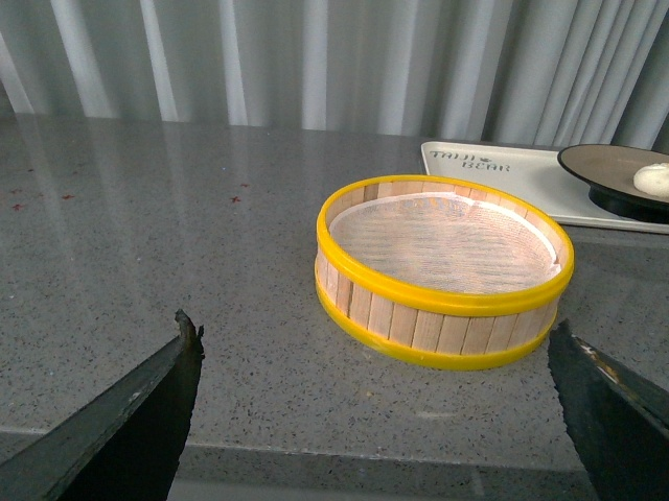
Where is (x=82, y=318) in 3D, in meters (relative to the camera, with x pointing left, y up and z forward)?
(0.202, -0.049, 0.331)

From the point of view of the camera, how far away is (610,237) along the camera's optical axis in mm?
492

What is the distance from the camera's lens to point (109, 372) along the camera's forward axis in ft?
0.942

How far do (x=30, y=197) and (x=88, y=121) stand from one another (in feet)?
1.160

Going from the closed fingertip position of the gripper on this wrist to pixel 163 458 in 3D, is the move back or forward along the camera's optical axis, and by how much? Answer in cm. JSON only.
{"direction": "back", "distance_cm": 2.1}

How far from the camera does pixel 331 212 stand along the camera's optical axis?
38.9cm

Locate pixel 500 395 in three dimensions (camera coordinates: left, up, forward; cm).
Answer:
(-11.5, -9.5, 28.6)

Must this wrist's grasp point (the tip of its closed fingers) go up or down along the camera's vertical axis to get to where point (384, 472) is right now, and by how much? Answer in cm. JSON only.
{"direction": "down", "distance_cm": 10.7}

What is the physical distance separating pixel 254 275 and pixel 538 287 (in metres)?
0.241

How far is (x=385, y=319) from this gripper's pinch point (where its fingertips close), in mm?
199

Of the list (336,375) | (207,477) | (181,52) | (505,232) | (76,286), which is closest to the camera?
(207,477)

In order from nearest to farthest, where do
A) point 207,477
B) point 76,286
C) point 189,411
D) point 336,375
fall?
point 189,411, point 207,477, point 336,375, point 76,286

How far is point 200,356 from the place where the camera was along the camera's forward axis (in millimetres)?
98

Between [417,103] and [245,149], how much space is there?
12.94 inches

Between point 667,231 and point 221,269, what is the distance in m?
0.522

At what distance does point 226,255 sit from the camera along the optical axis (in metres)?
0.418

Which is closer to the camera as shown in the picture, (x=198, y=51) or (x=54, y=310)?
(x=54, y=310)

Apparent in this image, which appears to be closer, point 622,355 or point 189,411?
point 189,411

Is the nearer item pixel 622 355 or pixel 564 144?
pixel 622 355

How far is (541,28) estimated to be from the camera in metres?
0.677

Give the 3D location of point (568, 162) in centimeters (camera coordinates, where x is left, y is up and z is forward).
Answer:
(-33.2, 13.5, 58.7)

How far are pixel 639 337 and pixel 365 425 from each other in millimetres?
254

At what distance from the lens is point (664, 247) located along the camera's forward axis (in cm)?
47.7

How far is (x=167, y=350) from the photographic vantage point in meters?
0.087

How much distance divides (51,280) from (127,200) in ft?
0.550

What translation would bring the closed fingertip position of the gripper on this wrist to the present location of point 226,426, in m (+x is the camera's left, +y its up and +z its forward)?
(0.075, -0.083, 0.155)

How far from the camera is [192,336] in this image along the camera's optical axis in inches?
3.63
